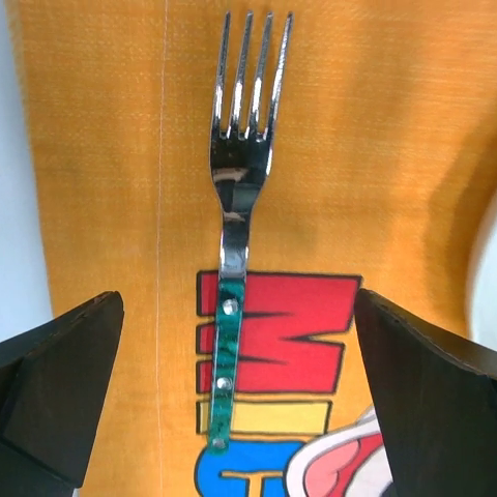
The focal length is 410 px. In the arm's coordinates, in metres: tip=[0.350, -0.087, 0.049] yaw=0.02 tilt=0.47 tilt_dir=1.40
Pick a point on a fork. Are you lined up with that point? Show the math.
Fork: at (241, 154)
Going straight down, the gripper lands at: (231, 270)
Error right in the image ≈ 0.005 m
Error up in the image ≈ 0.049 m
Image right, in the arm's axes = (cos(yaw), sin(yaw)) = (cos(0.02), sin(0.02)) = (1.000, 0.020)
Image up, in the arm's axes = (-sin(yaw), cos(yaw)) = (-0.020, 1.000)
Move = error right × image right + error up × image up = 0.005 × (1.000, 0.020) + 0.049 × (-0.020, 1.000) = (0.004, 0.049) m
Target = tip + move = (0.350, -0.087) + (0.004, 0.049) = (0.354, -0.038) m
Distance to move = √(0.004² + 0.049²) = 0.049 m
Lined up (within 0.02 m)? 0.049 ≥ 0.02, so no
